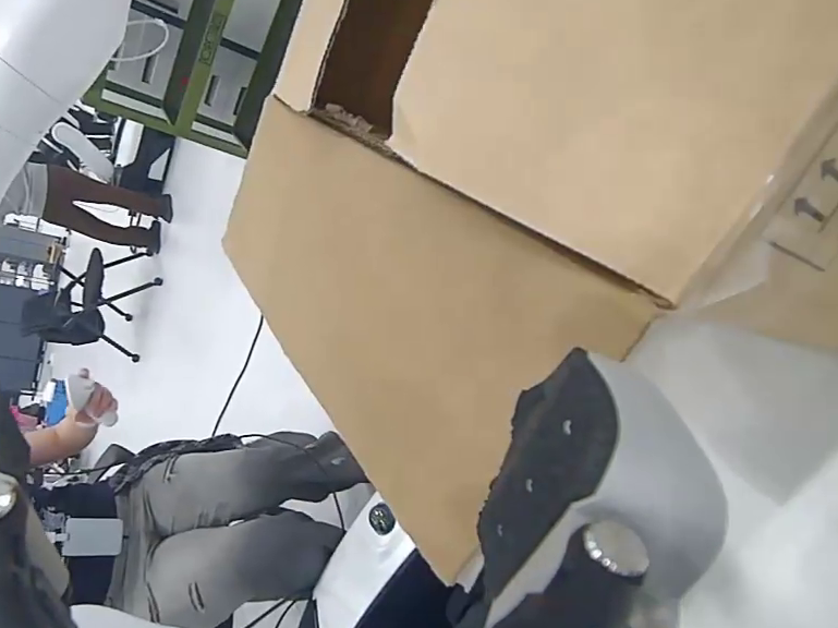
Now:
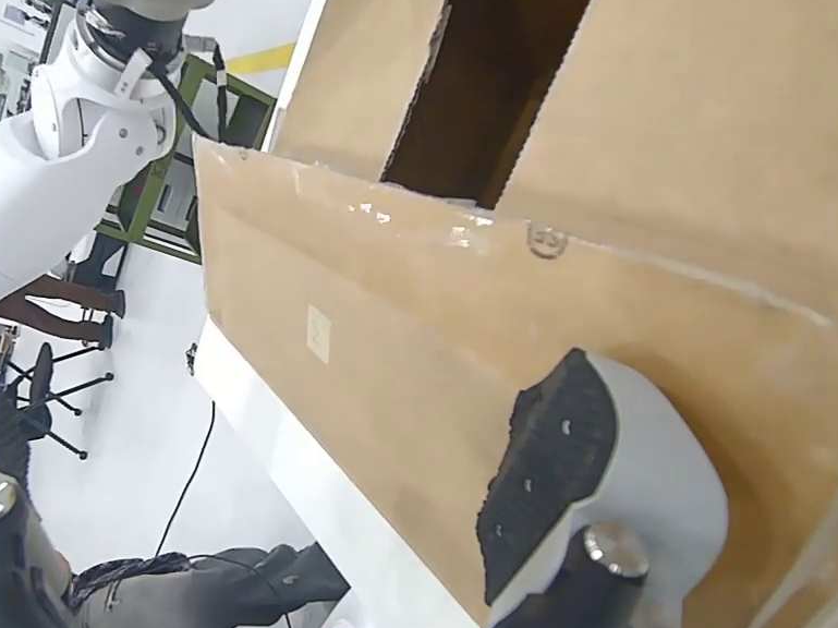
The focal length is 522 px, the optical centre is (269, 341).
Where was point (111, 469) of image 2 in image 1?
[163, 369]
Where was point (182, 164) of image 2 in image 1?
[230, 51]
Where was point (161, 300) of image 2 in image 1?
[208, 204]
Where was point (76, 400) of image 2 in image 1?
[127, 305]
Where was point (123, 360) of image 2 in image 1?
[171, 265]
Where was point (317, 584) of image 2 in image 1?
hidden
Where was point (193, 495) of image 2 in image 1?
[243, 389]
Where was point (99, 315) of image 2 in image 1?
[147, 220]
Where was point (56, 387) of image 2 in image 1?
[107, 292]
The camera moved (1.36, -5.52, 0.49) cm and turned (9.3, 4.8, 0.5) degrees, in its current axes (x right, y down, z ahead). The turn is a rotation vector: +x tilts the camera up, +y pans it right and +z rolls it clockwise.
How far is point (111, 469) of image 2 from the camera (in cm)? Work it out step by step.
Same point in image 1: (163, 369)
Lens distortion: small
Without the rotation = (163, 369) rotated by (-9.3, -4.8, -0.5) degrees = (114, 458)
Disparity in y = 458 - 469 = -11 px
Pixels from centre = 458 - 341 = 117 px
Depth = (focal length * move down - pixels from centre * move ahead) / disparity = (522 * (-5.52) - 117 * 0.49) / (-11) = (-2881.44 - 57.33) / (-11) = -2938.77 / (-11) = 267.2 cm
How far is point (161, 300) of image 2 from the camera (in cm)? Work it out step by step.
Same point in image 1: (208, 204)
Lens distortion: small
Without the rotation = (208, 204) rotated by (-9.3, -4.8, -0.5) degrees = (165, 291)
Disparity in y = 291 - 300 = -9 px, too small to triangulate
Depth by eye ≈ 259.8 cm
